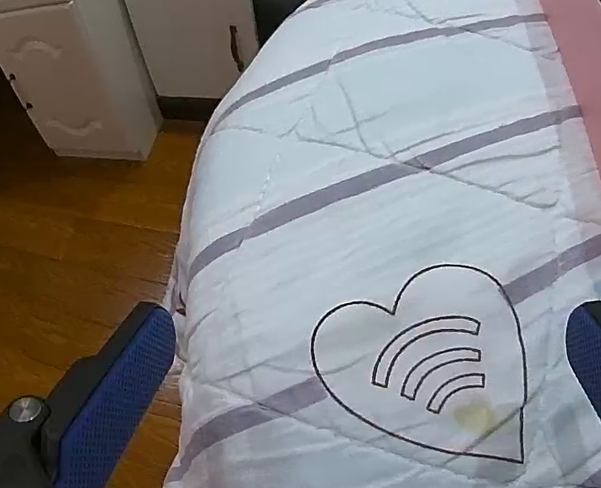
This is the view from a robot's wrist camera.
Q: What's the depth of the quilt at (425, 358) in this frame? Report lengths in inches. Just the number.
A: 5.5
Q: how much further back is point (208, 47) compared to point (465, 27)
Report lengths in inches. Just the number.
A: 30.2
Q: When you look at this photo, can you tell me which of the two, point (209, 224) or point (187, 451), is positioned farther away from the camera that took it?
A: point (209, 224)
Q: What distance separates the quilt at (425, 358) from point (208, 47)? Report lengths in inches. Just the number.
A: 39.2
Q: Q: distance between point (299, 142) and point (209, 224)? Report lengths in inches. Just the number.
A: 1.9
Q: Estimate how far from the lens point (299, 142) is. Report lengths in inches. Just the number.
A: 7.4
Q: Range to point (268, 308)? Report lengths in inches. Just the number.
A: 6.1
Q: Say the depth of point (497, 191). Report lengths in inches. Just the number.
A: 6.6
